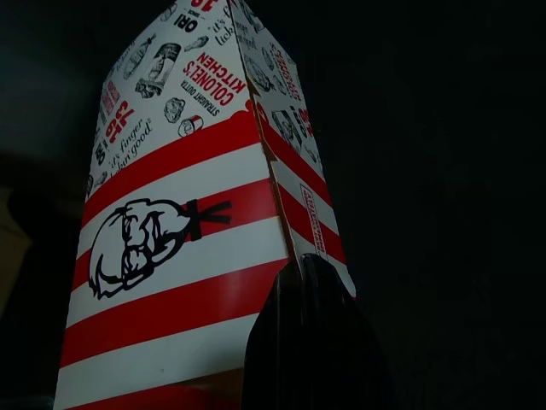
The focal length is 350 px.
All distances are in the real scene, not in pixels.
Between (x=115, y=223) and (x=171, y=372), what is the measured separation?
2.85 inches

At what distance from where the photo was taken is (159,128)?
0.530 feet

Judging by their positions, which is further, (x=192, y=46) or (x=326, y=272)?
(x=192, y=46)

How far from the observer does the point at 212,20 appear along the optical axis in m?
0.170

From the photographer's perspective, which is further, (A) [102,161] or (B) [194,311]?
(A) [102,161]

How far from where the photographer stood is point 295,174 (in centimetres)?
15.3

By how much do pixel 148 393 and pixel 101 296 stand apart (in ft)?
0.154

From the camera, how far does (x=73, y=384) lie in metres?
0.140

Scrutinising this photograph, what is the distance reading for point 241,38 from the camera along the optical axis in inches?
6.32

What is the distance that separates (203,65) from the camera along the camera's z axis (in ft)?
0.527

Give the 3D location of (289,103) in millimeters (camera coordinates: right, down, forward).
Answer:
(8, -53, 189)

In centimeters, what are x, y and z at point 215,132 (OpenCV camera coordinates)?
(-2.5, -2.9, 14.4)

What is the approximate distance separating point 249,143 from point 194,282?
0.185 ft

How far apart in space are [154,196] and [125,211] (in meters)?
0.019

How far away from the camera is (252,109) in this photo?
0.140 meters

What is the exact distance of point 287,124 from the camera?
6.78 inches

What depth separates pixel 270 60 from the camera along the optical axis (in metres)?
0.188

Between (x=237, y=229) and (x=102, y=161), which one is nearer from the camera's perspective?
(x=237, y=229)

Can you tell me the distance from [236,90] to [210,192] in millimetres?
47

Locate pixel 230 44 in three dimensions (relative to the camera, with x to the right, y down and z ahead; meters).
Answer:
(-0.020, -0.072, 0.157)
